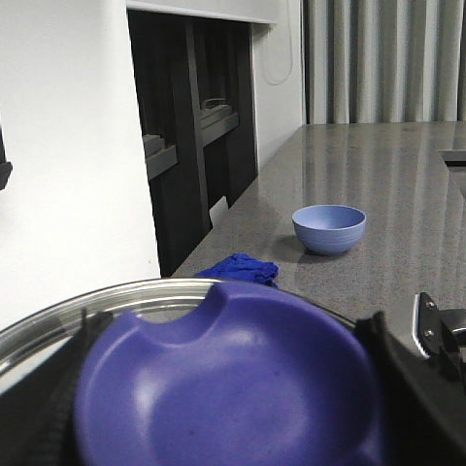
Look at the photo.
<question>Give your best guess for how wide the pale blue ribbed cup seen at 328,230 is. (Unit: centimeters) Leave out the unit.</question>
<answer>13.5</answer>
